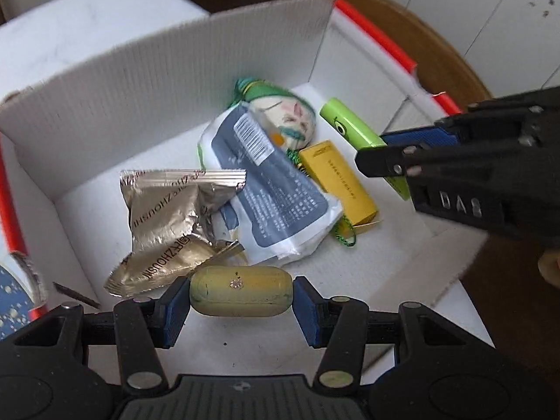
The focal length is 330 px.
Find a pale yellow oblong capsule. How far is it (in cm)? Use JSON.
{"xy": [221, 290], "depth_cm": 14.6}
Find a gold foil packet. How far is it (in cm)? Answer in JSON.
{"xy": [170, 205], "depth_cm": 20.3}
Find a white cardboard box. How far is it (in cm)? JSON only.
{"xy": [136, 107], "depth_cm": 22.3}
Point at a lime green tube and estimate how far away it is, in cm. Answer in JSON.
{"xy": [354, 130], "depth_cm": 19.1}
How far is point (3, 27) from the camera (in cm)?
34.6
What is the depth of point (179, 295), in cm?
12.5
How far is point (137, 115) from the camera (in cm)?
23.0
